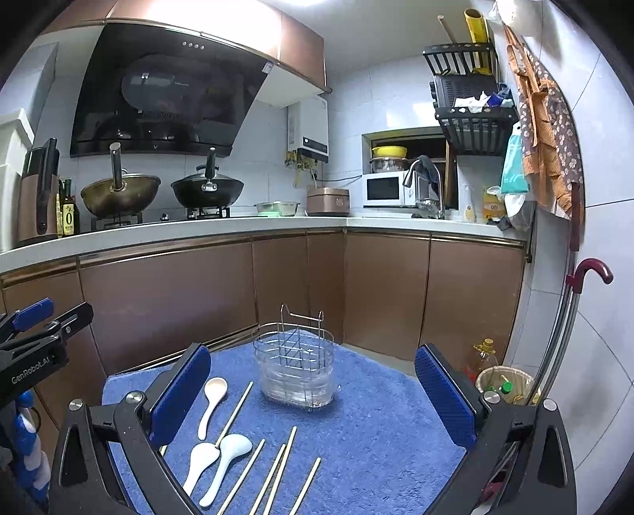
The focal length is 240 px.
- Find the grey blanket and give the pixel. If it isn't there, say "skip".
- skip
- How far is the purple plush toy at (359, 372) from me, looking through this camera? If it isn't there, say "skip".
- skip
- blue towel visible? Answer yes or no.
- yes
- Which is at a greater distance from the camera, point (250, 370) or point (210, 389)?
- point (250, 370)
